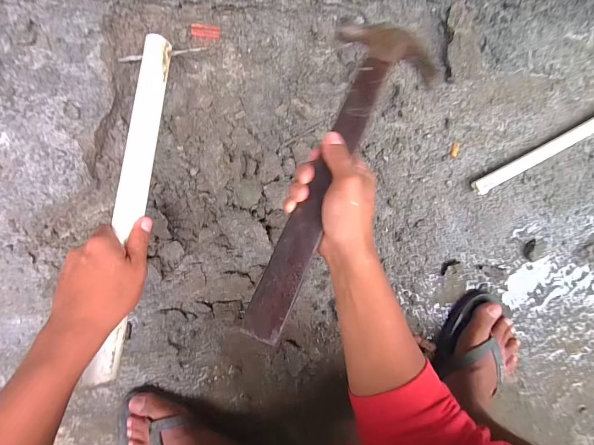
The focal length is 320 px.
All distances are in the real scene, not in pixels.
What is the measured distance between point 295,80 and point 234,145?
0.442 feet

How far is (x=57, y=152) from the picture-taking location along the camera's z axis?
17.53 inches

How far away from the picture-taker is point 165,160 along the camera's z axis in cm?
48.8

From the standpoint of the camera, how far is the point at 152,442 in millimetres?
478

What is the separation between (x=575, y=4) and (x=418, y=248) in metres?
0.441

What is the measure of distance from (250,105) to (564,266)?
1.900 feet

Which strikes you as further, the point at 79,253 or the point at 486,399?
the point at 486,399

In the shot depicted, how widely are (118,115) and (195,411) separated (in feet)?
1.554

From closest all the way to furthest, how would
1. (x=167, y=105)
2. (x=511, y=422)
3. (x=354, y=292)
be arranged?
1. (x=354, y=292)
2. (x=167, y=105)
3. (x=511, y=422)

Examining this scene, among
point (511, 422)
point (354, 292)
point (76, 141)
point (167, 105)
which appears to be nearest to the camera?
point (354, 292)

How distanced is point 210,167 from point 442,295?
422 mm

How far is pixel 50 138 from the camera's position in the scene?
43.6 centimetres

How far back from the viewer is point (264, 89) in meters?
0.490

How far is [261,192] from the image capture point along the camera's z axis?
1.594ft

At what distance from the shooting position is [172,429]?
476 mm

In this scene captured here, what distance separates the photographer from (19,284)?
492mm

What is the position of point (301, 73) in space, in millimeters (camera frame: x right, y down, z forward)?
(7, -226, 487)

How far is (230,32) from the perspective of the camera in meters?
0.478

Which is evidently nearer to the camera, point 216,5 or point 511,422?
point 216,5

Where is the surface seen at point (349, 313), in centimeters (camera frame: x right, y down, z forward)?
(5.2, 9.0, 31.5)

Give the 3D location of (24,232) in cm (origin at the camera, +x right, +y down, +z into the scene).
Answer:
(-40.5, 1.5, 47.6)

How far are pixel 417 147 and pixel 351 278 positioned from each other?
298 millimetres

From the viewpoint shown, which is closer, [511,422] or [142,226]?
[142,226]
